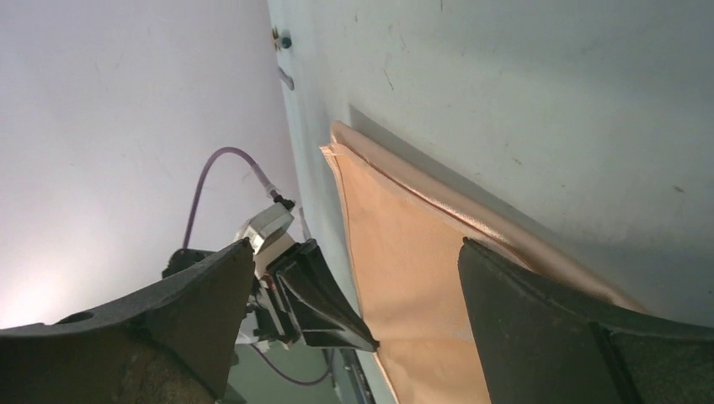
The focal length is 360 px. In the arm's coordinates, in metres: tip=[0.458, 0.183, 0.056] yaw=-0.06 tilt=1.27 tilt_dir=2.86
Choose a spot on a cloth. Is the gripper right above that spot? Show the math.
Cloth: at (410, 218)
Where the gripper would land: (444, 223)
Gap right in the image ≈ -0.033 m
Gap up in the image ≈ -0.026 m
Image right, in the arm's axes = (cos(yaw), sin(yaw)) = (cos(-0.06), sin(-0.06)) = (0.998, -0.060)
Image up, in the arm's axes = (-sin(yaw), cos(yaw)) = (0.060, 0.998)
Move = gap right × image right + gap up × image up = -0.033 × (0.998, -0.060) + (-0.026) × (0.060, 0.998) = (-0.034, -0.024) m
Target = tip + move = (0.458, 0.183) + (-0.034, -0.024) = (0.424, 0.159) m
Distance to move = √((-0.034)² + (-0.024)²) = 0.042 m
Lined up (within 0.02 m)? 0.042 ≥ 0.02, so no
